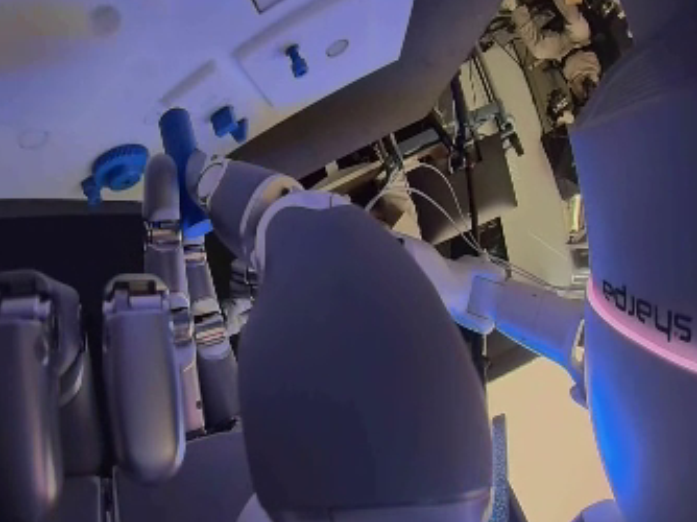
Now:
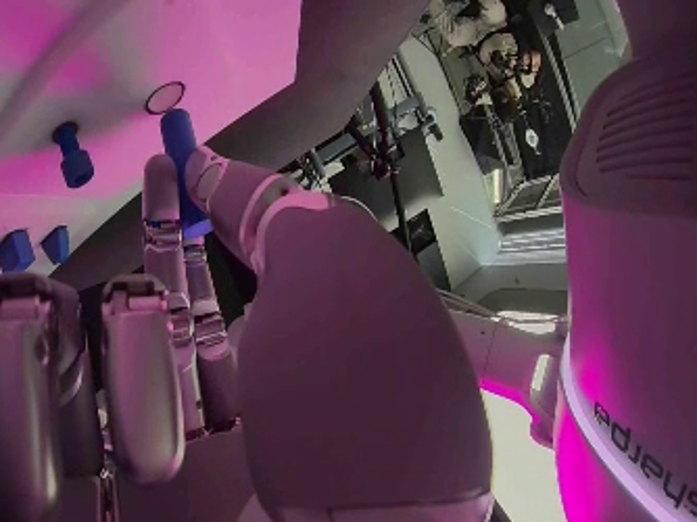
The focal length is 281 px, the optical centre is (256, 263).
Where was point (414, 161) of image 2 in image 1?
[491, 168]
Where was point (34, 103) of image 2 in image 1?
[289, 28]
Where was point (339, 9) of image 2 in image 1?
[430, 15]
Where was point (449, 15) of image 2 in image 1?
[534, 27]
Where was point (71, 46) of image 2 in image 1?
[316, 9]
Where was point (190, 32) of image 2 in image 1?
[358, 17]
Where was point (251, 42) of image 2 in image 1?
[380, 29]
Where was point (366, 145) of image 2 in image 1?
[446, 140]
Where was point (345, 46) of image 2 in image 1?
[432, 41]
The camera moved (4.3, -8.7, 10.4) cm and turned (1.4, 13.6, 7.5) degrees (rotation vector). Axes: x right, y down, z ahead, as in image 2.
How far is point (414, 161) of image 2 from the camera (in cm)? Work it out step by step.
Same point in image 1: (491, 168)
Lens distortion: too large to triangulate
Estimated depth ≈ 132.1 cm
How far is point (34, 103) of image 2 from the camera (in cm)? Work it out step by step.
Same point in image 1: (289, 28)
Lens distortion: too large to triangulate
Estimated depth ≈ 7.5 cm
